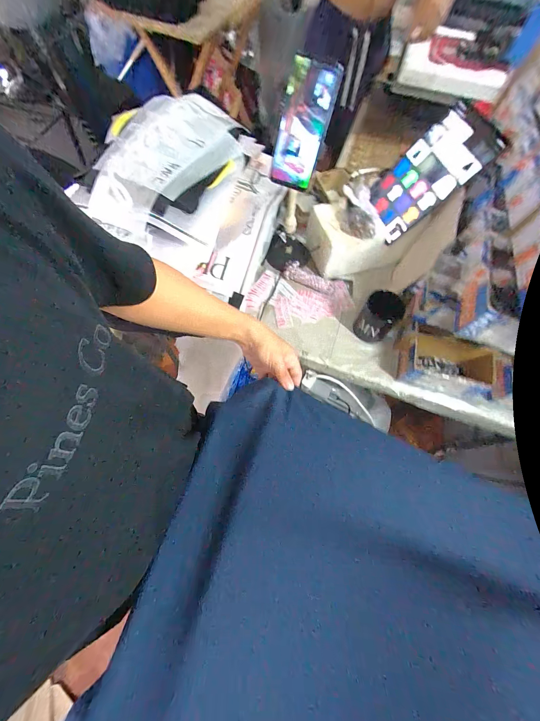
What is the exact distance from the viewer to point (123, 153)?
18.78 inches

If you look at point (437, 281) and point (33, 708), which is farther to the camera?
point (33, 708)

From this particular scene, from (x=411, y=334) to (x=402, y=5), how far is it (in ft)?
4.931

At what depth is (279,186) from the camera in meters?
0.532

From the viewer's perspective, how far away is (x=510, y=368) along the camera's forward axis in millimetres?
562

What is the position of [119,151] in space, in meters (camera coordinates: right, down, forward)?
(-0.264, -0.366, 0.485)

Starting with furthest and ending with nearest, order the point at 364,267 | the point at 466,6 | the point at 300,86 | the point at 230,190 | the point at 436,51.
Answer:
the point at 436,51 > the point at 466,6 > the point at 364,267 > the point at 230,190 > the point at 300,86

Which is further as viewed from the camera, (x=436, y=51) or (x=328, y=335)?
(x=436, y=51)

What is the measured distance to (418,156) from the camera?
0.608 meters

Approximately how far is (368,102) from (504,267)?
1.015 m

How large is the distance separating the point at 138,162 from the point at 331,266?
436 mm

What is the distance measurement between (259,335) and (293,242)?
1.459 ft

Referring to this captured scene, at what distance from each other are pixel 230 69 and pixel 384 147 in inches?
68.79

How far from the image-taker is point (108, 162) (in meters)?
0.475

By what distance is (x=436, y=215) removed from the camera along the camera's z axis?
0.589 m

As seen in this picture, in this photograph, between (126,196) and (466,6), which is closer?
(126,196)

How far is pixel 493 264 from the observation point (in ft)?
1.474

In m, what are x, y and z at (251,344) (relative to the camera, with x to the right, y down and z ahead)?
(-0.030, -0.027, 0.461)

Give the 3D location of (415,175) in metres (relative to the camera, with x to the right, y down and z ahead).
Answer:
(0.320, -0.406, 0.608)

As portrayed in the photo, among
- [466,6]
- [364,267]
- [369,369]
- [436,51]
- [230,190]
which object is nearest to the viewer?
[230,190]

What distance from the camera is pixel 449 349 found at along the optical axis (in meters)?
0.587

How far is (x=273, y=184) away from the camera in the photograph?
0.532 meters

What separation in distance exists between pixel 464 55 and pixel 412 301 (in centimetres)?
121.5
